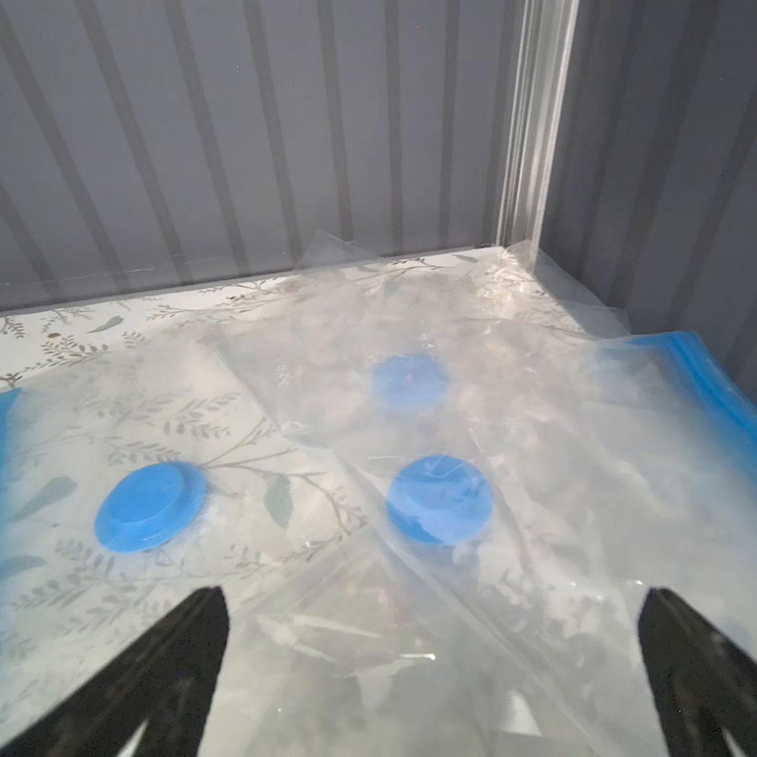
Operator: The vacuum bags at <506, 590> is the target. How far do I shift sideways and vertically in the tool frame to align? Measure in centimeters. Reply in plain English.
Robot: In the gripper's frame, pointing the fingers straight at the vacuum bags at <506, 590> calls for a shift of 3 centimeters to the right and 10 centimeters down.
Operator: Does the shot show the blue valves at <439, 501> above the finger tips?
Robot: Yes.
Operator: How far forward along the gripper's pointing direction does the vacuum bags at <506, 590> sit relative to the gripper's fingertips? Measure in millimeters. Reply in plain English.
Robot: The forward offset of the vacuum bags at <506, 590> from the gripper's fingertips along the gripper's axis is 82 millimeters.
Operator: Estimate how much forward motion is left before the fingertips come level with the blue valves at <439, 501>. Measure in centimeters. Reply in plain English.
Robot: Ignoring sideways offset, the blue valves at <439, 501> is ahead of the fingertips along the tool axis by 12 centimeters.
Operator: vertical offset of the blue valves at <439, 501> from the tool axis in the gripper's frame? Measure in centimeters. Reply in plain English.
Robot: The up/down move of the end effector in its own frame that lines it up with the blue valves at <439, 501> is 8 centimeters down.
